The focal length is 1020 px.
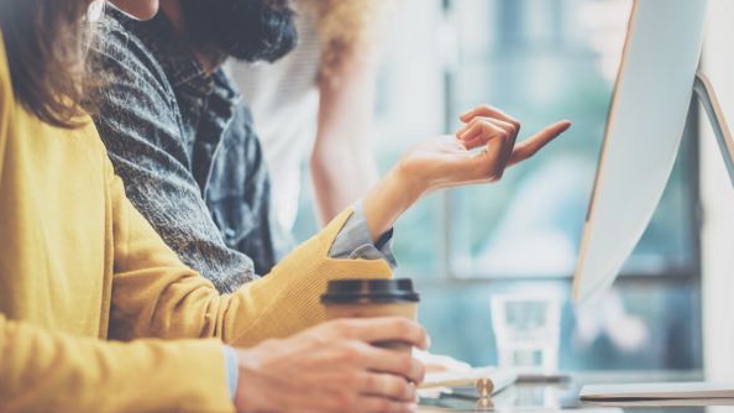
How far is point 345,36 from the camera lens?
111 inches

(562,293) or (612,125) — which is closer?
(612,125)

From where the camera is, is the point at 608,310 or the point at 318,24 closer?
the point at 318,24

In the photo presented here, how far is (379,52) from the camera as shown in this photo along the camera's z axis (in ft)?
11.7

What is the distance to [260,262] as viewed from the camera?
187 cm

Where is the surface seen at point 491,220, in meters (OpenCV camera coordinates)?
(0.50, 0.06, 4.10)

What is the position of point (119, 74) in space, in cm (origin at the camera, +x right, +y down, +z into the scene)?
(-32, -17, 135)

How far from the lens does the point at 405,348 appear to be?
84 cm

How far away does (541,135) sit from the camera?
1.10m

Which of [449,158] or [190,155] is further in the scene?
[190,155]

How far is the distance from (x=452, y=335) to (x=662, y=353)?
83cm

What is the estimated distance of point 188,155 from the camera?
149 cm

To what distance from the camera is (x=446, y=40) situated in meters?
3.79

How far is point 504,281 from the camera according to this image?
3668 millimetres

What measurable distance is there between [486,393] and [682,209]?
2.80m

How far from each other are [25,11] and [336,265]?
0.39 m

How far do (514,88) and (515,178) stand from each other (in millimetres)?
374

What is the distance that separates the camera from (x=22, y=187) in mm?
869

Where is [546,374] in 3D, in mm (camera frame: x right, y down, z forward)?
(233, 217, 1316)

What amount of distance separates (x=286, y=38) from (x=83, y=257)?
3.40 feet

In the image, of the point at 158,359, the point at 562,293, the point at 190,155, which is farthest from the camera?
the point at 562,293

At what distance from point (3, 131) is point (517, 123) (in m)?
0.53

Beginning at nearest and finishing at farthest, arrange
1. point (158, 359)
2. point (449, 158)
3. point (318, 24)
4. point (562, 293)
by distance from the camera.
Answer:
point (158, 359), point (449, 158), point (318, 24), point (562, 293)
